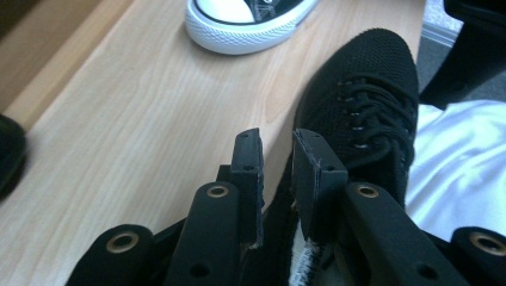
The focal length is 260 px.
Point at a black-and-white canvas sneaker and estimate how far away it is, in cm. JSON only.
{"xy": [236, 26], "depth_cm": 23.3}
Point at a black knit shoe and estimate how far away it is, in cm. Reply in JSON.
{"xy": [357, 109], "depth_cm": 15.3}
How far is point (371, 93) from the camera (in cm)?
17.0
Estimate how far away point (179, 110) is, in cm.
24.1
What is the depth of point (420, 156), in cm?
28.1
